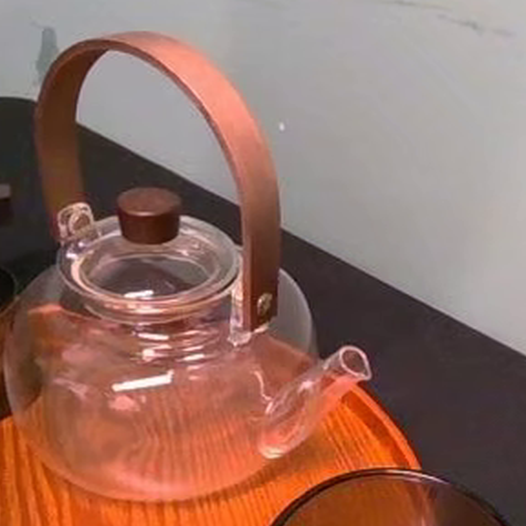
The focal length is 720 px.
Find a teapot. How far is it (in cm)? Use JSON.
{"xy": [163, 369], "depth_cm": 29.3}
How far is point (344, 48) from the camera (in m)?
0.47
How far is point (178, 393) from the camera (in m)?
0.29
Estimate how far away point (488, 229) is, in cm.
44.9
